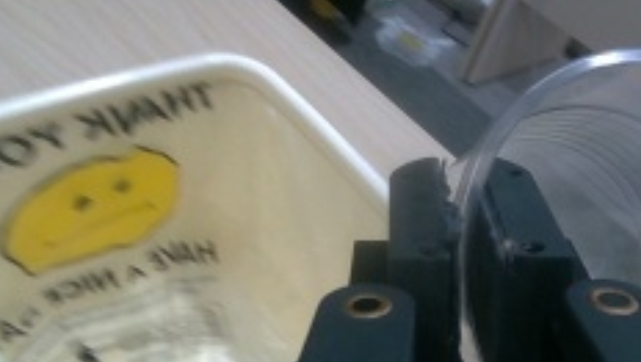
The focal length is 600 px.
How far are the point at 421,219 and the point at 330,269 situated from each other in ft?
0.694

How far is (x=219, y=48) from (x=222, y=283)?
264mm

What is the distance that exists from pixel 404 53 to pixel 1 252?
5.460 feet

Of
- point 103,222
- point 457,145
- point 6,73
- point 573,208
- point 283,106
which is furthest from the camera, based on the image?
point 457,145

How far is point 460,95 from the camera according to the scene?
176.0 centimetres

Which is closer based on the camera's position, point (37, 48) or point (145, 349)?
point (145, 349)

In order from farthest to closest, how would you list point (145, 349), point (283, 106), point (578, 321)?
point (145, 349), point (283, 106), point (578, 321)

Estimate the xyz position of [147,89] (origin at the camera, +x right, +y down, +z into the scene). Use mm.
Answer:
(-75, -41, 277)

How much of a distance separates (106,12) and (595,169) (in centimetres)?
49.7

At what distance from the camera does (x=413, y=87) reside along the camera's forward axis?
67.85 inches

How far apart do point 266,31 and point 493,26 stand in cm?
126.9

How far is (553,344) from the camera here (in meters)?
0.074

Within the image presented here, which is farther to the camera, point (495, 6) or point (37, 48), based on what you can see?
point (495, 6)

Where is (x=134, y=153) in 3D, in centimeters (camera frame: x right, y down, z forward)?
(-8.6, -1.3, 29.6)

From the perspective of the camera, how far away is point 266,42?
1.907ft

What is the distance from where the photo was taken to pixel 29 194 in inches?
10.77

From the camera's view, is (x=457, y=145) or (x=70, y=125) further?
(x=457, y=145)

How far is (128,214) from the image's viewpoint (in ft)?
1.047

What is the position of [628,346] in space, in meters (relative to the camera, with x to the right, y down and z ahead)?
(0.032, 0.018, 0.060)

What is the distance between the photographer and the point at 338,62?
1.923 feet

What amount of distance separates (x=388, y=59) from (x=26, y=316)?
5.201 ft

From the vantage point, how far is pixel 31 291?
311 mm

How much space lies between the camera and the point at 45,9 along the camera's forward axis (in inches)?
21.09
